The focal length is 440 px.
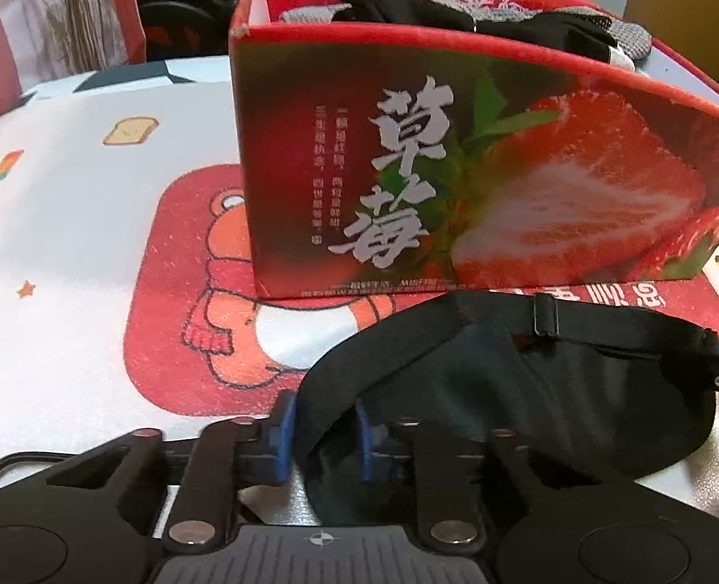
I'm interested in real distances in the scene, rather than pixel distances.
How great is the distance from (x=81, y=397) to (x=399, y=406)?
13.7 cm

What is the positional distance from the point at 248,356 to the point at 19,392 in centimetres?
11.4

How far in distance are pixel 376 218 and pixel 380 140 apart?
0.037 m

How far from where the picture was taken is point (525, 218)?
0.625 ft

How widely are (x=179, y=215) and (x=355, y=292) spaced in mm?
118

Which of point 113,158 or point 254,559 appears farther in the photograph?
point 113,158

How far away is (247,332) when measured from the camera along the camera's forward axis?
0.199 meters

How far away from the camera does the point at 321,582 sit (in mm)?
50

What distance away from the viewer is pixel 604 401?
0.174m

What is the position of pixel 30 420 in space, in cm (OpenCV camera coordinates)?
(-14.4, 5.7, 15.1)

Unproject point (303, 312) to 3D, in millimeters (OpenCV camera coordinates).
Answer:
(-26, 10, 210)

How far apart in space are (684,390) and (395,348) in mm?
152

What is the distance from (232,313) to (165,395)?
0.168ft

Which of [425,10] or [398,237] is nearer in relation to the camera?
[398,237]

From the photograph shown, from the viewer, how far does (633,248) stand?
21.9 centimetres

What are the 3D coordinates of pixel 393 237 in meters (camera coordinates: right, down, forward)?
(0.014, -0.023, 0.189)

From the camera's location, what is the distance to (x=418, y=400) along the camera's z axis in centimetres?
16.0

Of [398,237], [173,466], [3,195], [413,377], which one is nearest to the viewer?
[173,466]

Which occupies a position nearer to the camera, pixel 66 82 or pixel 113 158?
pixel 113 158

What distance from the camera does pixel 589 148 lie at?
0.162 m

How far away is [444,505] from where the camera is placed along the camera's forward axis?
0.225 ft

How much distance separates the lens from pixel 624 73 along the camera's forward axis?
13.7cm

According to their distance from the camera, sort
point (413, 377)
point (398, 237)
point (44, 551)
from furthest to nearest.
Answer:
1. point (398, 237)
2. point (413, 377)
3. point (44, 551)
